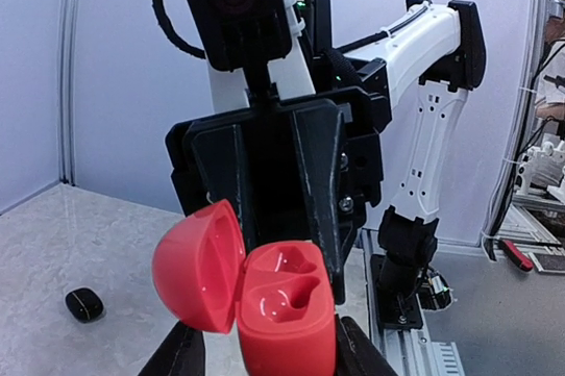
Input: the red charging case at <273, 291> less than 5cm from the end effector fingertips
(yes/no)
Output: Yes.
